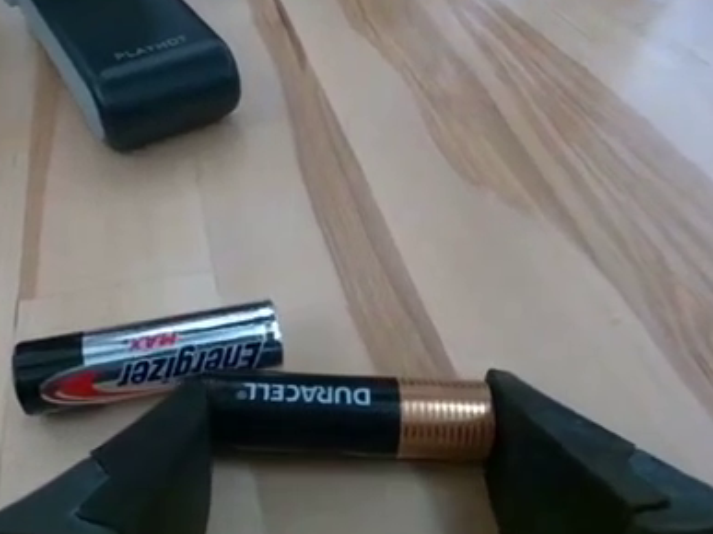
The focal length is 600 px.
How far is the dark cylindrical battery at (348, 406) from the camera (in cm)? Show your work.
Actual size ≈ 1.3 cm
Endpoints: (346, 453), (350, 376)
Size in pixels = √((350 - 346)² + (453 - 376)²) = 77 px
Depth = focal length × actual size / size in pixels = 600 × 1.3 / 77 = 10.1 cm
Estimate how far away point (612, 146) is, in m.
0.165
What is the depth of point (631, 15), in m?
0.210
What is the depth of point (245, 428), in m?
0.103
